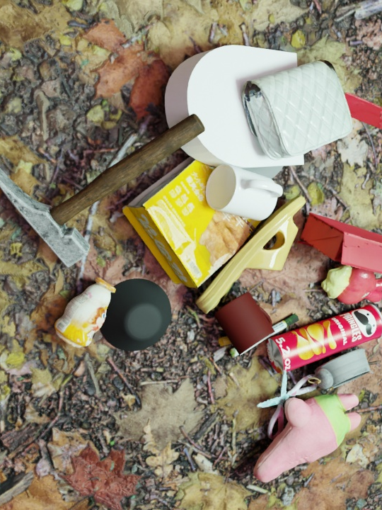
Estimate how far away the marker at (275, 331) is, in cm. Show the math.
Edges: (231, 355), (298, 317)
Actual span across the line of sight ≈ 14.1 cm
Span in the image = √((298 − 231)² + (355 − 317)²) = 77 px
Focal length ≈ 650 px
Depth = focal length × actual span ÷ span in the image = 650 × 14.1 ÷ 77 = 119.0 cm
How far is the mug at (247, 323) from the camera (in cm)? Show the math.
Edges: (231, 300), (258, 342)
Actual span across the line of sight ≈ 8.7 cm
Span in the image = √((258 − 231)² + (342 − 300)²) = 50 px
Depth = focal length × actual span ÷ span in the image = 650 × 8.7 ÷ 50 = 113.1 cm
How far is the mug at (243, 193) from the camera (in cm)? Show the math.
Edges: (205, 183), (276, 202)
Actual span across the line of sight ≈ 11.6 cm
Span in the image = √((276 − 205)² + (202 − 183)²) = 73 px
Depth = focal length × actual span ÷ span in the image = 650 × 11.6 ÷ 73 = 103.3 cm
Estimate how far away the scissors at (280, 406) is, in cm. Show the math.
Edges: (319, 379), (267, 436)
Actual span across the line of sight ≈ 14.3 cm
Span in the image = √((319 − 267)² + (436 − 379)²) = 77 px
Depth = focal length × actual span ÷ span in the image = 650 × 14.3 ÷ 77 = 120.7 cm
